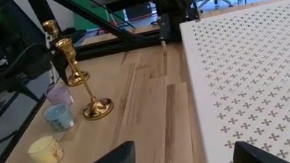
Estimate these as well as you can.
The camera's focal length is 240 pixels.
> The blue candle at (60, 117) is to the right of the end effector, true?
nope
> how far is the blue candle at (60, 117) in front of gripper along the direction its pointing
Roughly 34.9 centimetres.
